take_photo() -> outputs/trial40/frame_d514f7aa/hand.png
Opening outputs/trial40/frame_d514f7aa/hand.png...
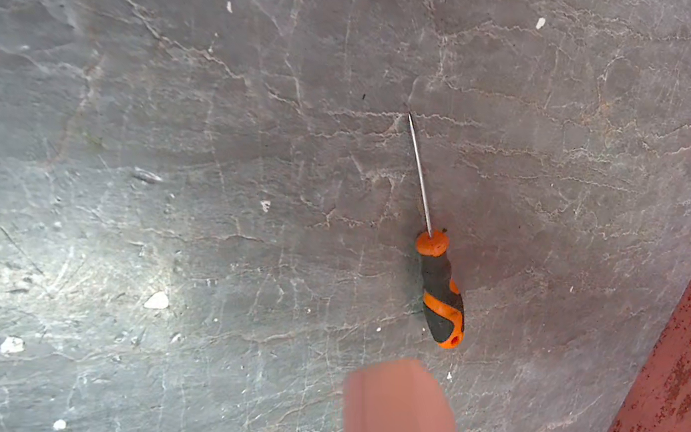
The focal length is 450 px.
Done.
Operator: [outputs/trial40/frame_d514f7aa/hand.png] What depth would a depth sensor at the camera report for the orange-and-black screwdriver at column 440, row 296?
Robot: The depth is 27.4 centimeters.
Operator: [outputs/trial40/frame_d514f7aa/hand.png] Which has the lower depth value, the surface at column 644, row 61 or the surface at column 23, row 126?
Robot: That would be the surface at column 23, row 126.
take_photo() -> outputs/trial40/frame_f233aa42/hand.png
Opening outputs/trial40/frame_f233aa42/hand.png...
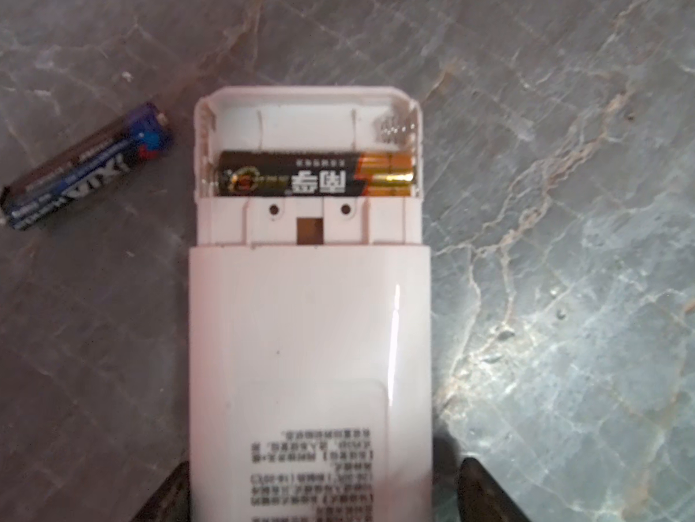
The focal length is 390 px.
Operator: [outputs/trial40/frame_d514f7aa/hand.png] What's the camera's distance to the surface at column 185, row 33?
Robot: Roughly 18.5 centimeters.
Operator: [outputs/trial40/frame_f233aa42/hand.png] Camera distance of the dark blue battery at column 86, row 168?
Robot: I'd say 8.8 centimeters.
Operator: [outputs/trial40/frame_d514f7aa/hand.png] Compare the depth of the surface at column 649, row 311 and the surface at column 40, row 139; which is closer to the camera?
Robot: The surface at column 40, row 139, it seems.
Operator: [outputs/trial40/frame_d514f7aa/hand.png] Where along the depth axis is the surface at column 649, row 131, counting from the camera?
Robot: 33.7 centimeters.
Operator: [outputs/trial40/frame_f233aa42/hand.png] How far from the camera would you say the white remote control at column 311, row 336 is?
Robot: 8.1 centimeters from the camera.
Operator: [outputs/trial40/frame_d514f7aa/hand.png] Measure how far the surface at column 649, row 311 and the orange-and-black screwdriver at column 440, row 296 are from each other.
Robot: I'd say 37.3 centimeters.
